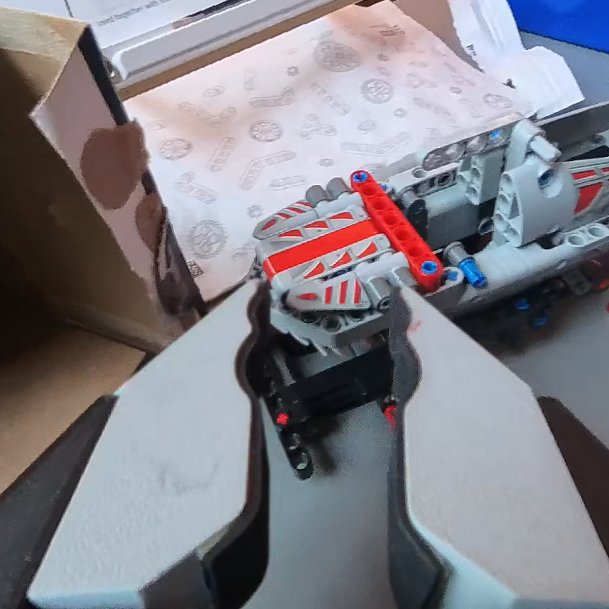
Measured from the camera, the point at (16,443) is 21 cm away.
Between the point at (209,431) and the point at (235,329), the one more in the foreground is the point at (209,431).
The estimated distance from the point at (56,448) to the point at (209,431) is 2 cm.
The Euclidean distance from the point at (332,509) to the point at (413,326) measures 10 cm.
Comparing how far the point at (413,326) and the point at (332,509) are from the camera, the nearer is the point at (413,326).
In the depth comparison of the point at (56,448) and the point at (330,594), the closer one is the point at (56,448).
The real-world distance between the point at (16,443) and the point at (330,594) is approximately 13 cm.
